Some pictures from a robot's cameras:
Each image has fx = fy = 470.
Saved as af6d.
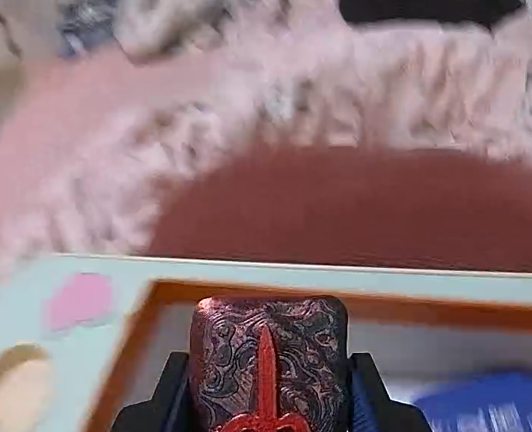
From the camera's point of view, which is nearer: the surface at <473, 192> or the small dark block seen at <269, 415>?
the small dark block seen at <269, 415>
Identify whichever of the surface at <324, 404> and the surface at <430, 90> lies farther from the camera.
the surface at <430, 90>
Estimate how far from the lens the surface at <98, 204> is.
56 cm
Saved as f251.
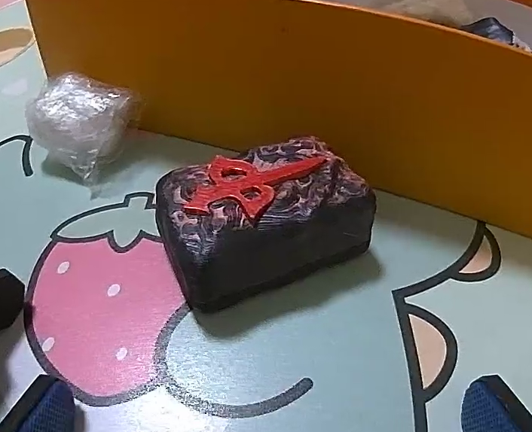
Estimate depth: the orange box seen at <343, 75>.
14 cm
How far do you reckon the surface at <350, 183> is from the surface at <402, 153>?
3 cm
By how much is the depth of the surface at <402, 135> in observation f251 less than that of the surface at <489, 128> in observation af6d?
30 cm
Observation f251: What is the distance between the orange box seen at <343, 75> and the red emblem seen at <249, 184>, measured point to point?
5 cm
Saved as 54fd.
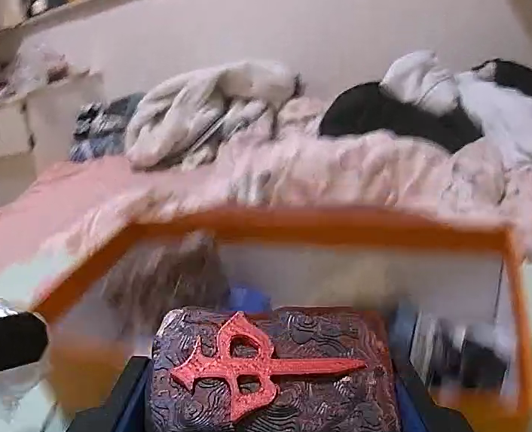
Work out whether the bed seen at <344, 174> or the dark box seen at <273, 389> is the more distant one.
the bed
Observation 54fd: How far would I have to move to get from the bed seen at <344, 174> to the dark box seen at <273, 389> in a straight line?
53 cm
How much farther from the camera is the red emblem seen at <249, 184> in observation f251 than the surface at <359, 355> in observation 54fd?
2 cm
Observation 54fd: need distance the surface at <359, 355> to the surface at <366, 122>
102 cm
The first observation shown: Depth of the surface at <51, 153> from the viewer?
85 cm
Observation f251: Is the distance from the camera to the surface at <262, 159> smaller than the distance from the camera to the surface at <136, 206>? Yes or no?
yes
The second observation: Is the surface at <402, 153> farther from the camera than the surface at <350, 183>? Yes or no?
yes
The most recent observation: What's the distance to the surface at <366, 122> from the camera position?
107 cm
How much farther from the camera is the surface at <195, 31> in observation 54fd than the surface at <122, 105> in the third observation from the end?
47 cm
